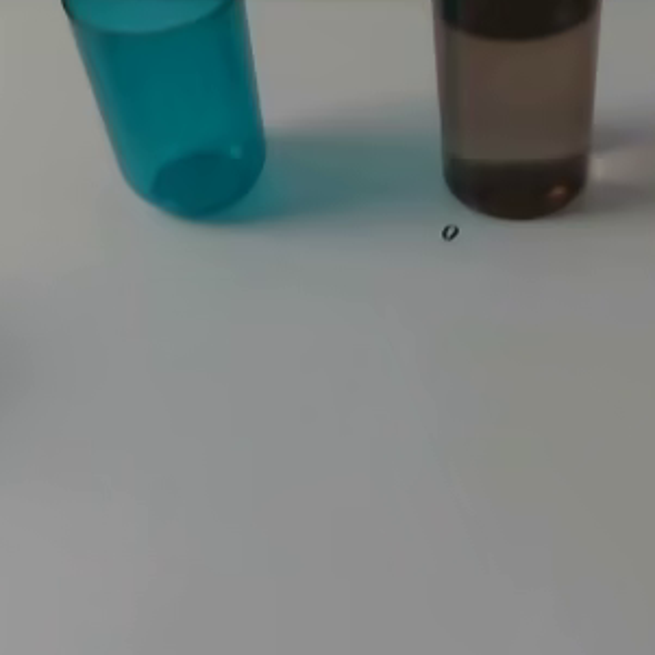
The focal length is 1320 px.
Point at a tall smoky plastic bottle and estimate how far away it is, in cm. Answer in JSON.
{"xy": [516, 77], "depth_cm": 48.7}
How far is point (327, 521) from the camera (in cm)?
44.0
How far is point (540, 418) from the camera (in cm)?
46.4
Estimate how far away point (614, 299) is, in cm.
50.4
